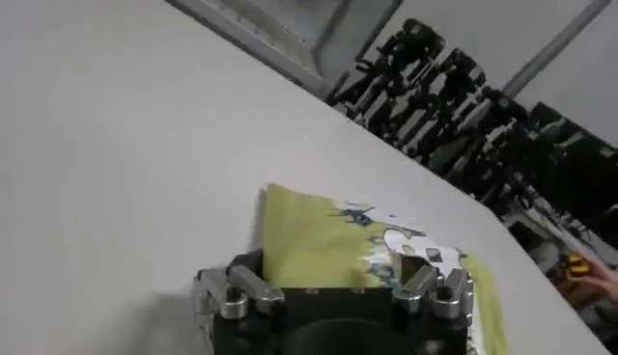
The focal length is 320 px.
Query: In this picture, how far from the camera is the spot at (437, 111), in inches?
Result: ~51.3 in
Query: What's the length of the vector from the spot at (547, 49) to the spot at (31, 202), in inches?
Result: ~85.8 in
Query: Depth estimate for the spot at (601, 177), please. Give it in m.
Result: ~1.459 m
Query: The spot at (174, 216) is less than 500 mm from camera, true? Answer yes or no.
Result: yes
